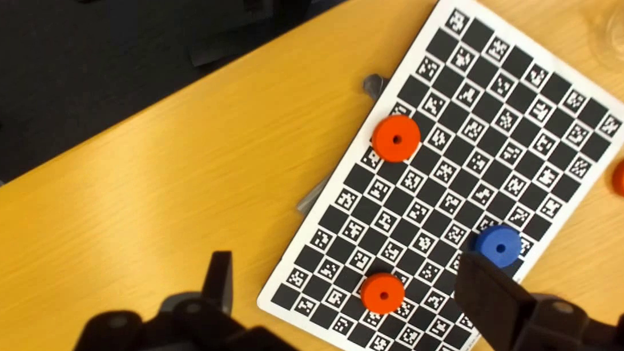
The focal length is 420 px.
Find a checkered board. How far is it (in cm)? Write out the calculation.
Location: (519, 46)
Opposite edges: (329, 343), (544, 49)
Apparent size = √((544 − 329)² + (343 − 49)²) = 364 px
Real size ≈ 29.9 cm
Depth = focal length × real size / apparent size = 420 × 29.9 / 364 = 34.5 cm
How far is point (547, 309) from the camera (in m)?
0.114
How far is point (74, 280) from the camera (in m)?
0.389
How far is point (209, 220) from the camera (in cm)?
37.5
